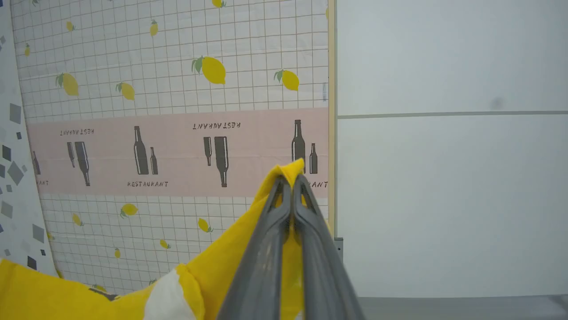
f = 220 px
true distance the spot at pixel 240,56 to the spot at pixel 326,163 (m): 0.44
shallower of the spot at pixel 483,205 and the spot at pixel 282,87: spot at pixel 282,87
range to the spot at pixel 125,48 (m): 0.74
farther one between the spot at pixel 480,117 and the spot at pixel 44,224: spot at pixel 44,224
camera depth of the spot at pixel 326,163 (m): 0.71
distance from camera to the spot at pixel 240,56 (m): 0.69
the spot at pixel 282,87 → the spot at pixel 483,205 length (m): 0.90
